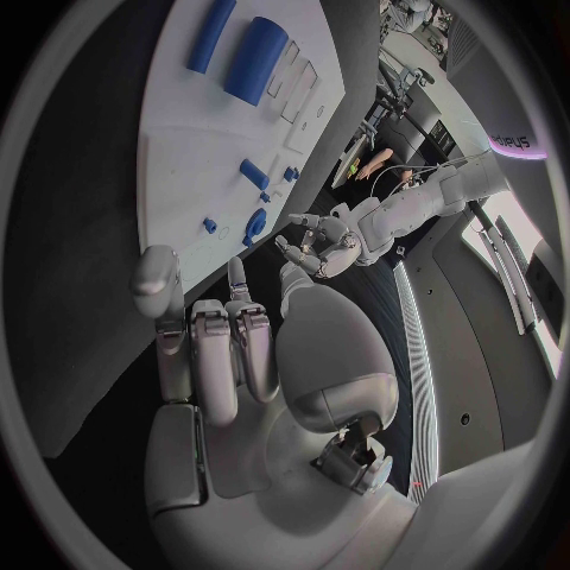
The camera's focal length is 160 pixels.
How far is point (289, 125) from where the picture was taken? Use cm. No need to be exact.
21cm.
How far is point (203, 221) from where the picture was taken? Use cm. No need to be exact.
17cm.
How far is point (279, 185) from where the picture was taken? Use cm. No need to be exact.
32cm.
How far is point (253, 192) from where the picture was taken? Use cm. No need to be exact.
25cm.
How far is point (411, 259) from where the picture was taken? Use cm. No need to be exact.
246cm.
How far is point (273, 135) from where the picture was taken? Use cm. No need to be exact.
20cm.
